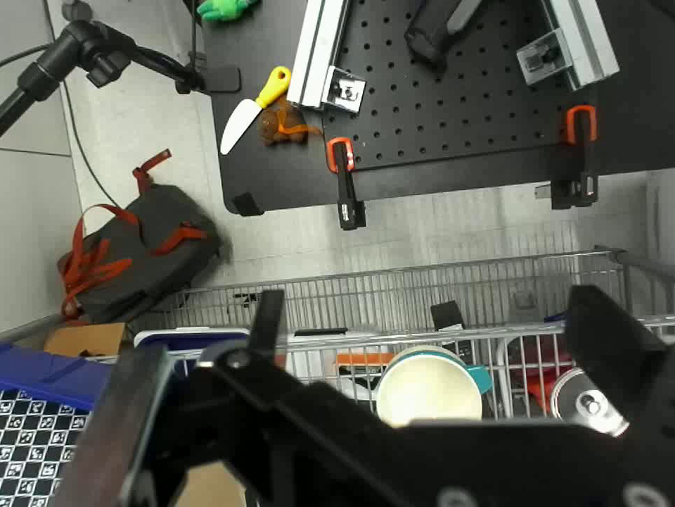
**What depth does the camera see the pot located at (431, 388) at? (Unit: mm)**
628 millimeters.

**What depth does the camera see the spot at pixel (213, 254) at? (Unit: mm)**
1350 millimeters.

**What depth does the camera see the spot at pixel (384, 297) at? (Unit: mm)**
1388 millimeters.

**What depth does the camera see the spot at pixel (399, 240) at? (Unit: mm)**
1390 millimeters.

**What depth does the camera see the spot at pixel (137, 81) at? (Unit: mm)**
1487 millimeters.

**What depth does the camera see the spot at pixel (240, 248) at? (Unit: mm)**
1480 millimeters.

